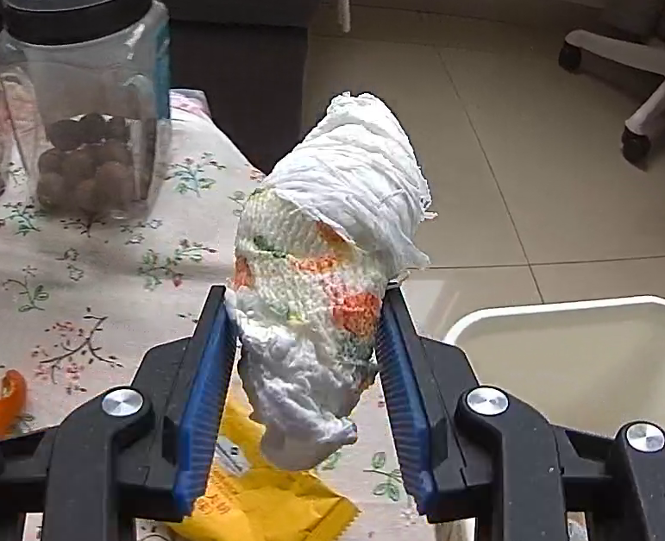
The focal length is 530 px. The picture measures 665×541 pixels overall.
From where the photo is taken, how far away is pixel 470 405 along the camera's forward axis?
0.08m

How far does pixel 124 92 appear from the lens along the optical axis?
27.5 cm

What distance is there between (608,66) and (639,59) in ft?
0.46

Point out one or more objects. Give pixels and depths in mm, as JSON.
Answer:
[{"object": "yellow wrapper", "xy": [273, 525], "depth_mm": 236}]

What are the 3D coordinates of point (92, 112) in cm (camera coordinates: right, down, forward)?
(-13.9, -8.7, 27.5)

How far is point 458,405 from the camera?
8.3cm

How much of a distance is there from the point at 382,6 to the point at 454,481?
49.85 inches

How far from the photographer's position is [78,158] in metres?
0.30

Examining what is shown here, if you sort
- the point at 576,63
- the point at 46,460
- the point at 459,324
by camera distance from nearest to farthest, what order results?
the point at 46,460 → the point at 459,324 → the point at 576,63

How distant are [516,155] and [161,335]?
0.74 m

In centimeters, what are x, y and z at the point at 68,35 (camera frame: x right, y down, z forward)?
(-13.9, -11.8, 23.3)

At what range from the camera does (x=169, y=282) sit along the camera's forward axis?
0.33 meters

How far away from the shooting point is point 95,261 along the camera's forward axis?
1.057 feet

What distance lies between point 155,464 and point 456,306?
2.072 ft

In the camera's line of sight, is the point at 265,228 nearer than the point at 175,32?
Yes

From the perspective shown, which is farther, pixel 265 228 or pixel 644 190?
pixel 644 190

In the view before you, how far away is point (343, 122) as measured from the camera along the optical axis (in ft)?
0.39

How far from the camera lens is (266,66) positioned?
59.4 centimetres
